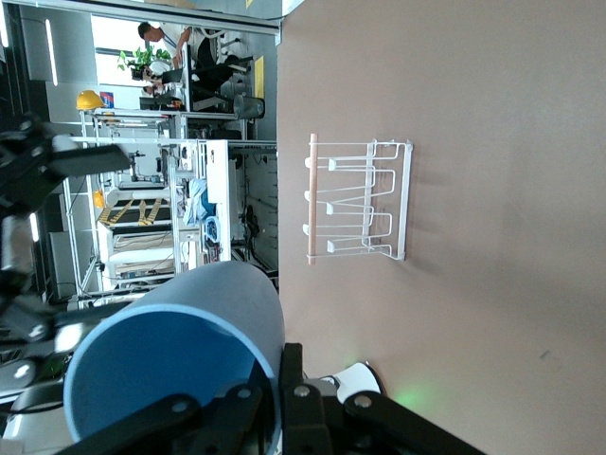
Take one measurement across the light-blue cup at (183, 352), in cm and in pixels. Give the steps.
Physical span: about 7.5 cm
Edges: (79, 346), (280, 359)
Apparent span = sqrt((280 - 79)^2 + (359 - 346)^2) = 201 px
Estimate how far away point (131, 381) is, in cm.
16.6
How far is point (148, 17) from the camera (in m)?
1.20
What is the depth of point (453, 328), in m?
0.63
